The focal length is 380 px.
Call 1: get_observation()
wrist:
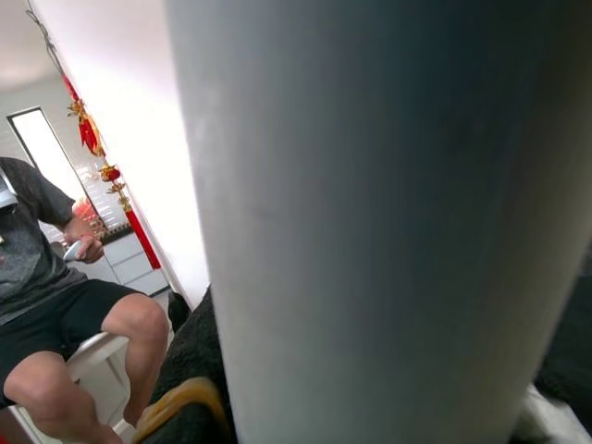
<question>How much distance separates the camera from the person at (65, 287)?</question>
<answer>Approximately 105.2 centimetres</answer>
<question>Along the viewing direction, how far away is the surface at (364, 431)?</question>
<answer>Approximately 6.0 centimetres</answer>
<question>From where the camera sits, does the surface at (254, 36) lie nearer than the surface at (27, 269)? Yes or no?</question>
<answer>Yes</answer>
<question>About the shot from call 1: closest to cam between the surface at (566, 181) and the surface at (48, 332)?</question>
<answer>The surface at (566, 181)</answer>
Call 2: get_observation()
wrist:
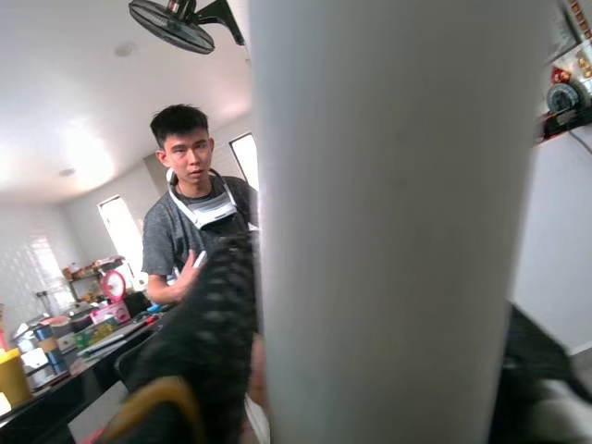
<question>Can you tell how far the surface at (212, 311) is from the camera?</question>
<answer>Approximately 6.3 centimetres</answer>
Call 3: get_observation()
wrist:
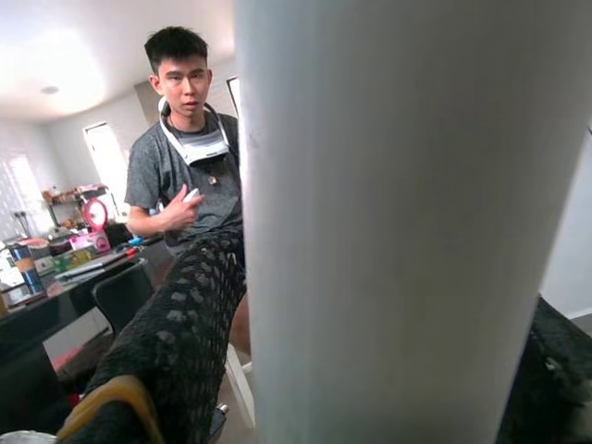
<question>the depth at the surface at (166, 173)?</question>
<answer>Approximately 117.7 centimetres</answer>
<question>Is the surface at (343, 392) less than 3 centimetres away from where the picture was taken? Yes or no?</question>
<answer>No</answer>
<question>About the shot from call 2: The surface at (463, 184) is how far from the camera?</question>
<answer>Approximately 5.1 centimetres</answer>
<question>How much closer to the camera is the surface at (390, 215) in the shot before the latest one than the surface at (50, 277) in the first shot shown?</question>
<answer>100.4 centimetres</answer>
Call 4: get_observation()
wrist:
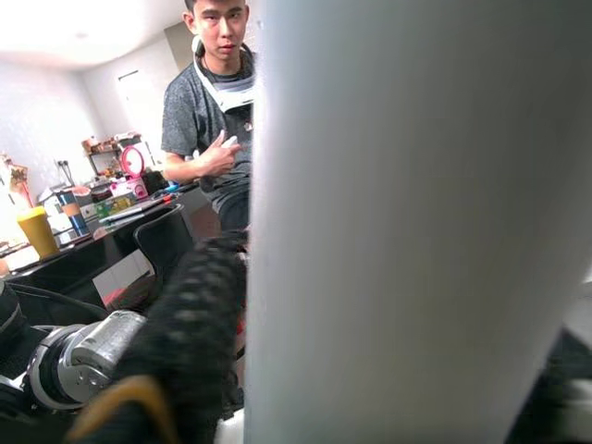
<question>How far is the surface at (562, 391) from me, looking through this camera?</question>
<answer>Approximately 6.6 centimetres</answer>
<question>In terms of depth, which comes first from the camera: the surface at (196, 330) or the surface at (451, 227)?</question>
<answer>The surface at (451, 227)</answer>
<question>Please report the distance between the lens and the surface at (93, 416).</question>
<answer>Approximately 6.2 centimetres</answer>
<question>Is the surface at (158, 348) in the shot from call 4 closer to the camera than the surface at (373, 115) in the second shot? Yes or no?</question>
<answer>No</answer>
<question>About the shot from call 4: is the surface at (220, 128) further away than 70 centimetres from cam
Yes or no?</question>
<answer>Yes</answer>
